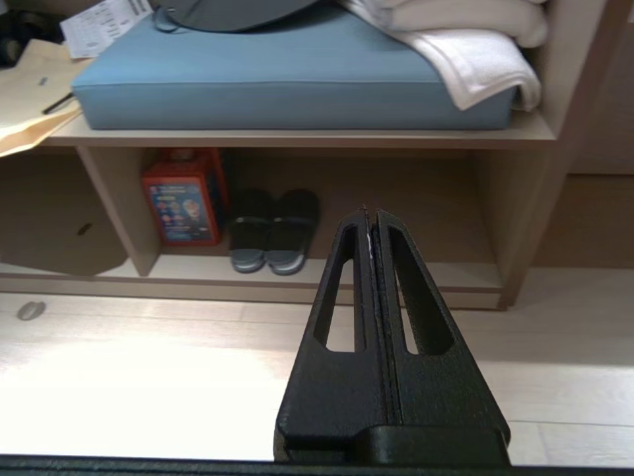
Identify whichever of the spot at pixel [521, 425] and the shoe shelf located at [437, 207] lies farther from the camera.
The shoe shelf located at [437, 207]
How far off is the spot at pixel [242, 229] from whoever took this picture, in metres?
1.024 metres
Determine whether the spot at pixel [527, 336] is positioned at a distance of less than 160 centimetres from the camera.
Yes
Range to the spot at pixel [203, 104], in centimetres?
70.8 centimetres
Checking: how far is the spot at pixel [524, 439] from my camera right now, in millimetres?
738 millimetres
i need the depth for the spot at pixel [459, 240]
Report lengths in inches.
39.4 inches
